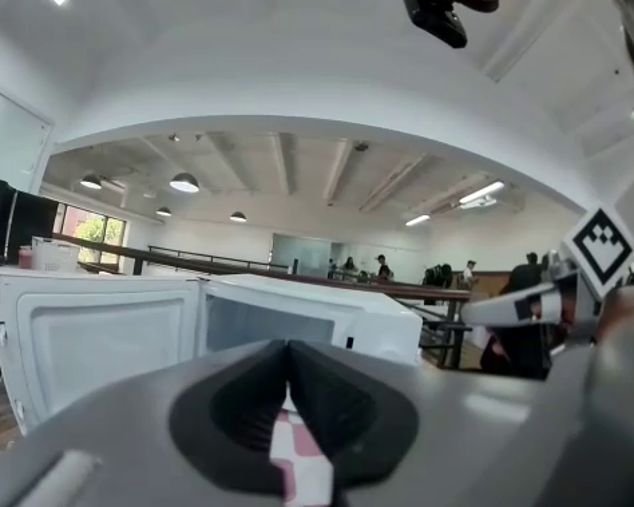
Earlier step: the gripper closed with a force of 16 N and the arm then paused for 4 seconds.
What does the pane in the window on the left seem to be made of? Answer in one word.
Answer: glass
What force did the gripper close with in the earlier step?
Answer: 16 N
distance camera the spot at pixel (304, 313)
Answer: Roughly 1.2 feet
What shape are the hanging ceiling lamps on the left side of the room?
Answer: dome-shaped
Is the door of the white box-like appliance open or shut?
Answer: open
